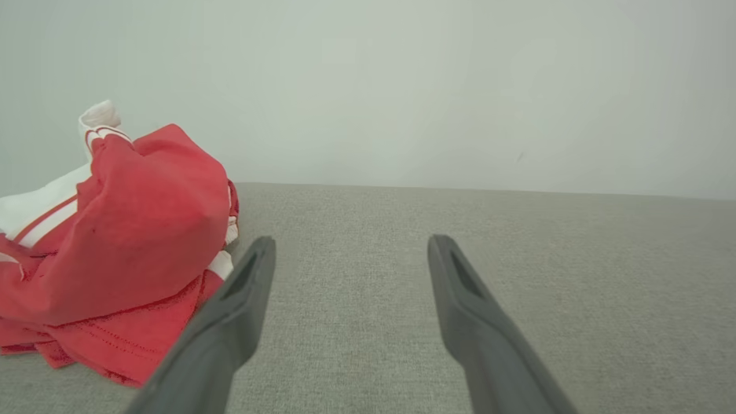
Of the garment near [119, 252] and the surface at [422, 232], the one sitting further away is the surface at [422, 232].
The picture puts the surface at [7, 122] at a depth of fifty-nine centimetres.
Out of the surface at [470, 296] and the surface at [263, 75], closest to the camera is the surface at [470, 296].
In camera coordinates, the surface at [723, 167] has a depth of sixty-five centimetres.
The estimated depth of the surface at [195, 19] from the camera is fifty-four centimetres.
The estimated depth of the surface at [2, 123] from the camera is fifty-nine centimetres.
